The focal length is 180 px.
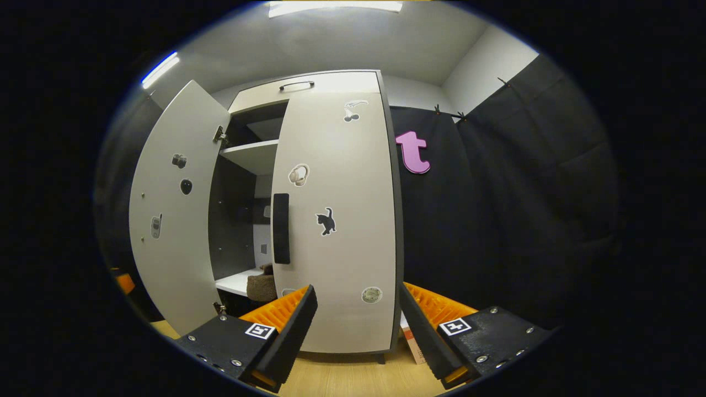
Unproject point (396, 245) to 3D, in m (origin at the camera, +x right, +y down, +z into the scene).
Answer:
(0.088, 0.097, 0.342)

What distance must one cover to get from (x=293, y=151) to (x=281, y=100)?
0.239 m

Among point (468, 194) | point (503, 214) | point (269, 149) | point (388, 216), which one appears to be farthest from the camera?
point (468, 194)

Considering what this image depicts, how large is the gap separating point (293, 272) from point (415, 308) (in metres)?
0.297

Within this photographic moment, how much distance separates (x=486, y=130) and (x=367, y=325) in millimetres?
1082

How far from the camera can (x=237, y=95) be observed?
16.60 inches

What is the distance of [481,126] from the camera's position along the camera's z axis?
27.26 inches

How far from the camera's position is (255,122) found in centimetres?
50.4

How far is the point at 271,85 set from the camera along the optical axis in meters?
0.430

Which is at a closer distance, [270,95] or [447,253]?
[270,95]

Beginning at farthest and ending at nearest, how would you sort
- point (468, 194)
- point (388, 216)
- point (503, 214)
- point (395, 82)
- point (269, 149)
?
point (395, 82) → point (468, 194) → point (503, 214) → point (269, 149) → point (388, 216)

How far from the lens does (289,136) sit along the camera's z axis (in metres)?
0.378

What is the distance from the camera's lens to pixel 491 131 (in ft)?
2.065

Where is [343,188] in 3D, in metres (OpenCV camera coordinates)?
(-0.022, -0.034, 0.356)

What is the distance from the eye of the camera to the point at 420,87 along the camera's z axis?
1.424 m

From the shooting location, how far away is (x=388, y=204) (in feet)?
1.159

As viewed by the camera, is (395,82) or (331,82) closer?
(331,82)

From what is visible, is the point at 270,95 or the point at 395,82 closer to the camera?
the point at 270,95

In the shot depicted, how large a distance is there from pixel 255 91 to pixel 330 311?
0.788 m

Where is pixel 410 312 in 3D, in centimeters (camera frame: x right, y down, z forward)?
(4.2, 9.3, 10.3)

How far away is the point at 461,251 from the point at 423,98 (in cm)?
162.2

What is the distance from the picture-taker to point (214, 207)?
403 mm

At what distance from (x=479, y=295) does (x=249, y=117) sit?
1351mm
